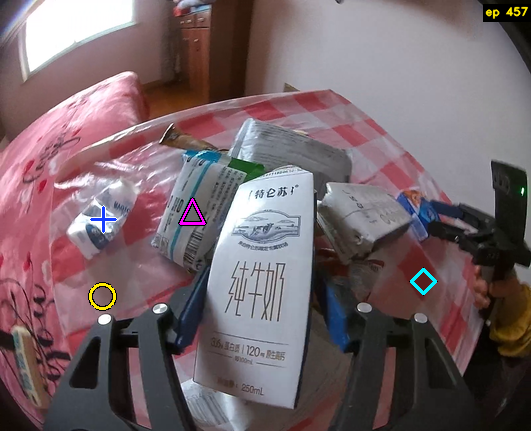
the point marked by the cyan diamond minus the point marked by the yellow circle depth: 2 in
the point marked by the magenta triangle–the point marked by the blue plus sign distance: 4 in
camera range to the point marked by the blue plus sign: 6 in
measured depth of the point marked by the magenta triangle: 6 in
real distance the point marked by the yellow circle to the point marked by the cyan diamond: 13 in
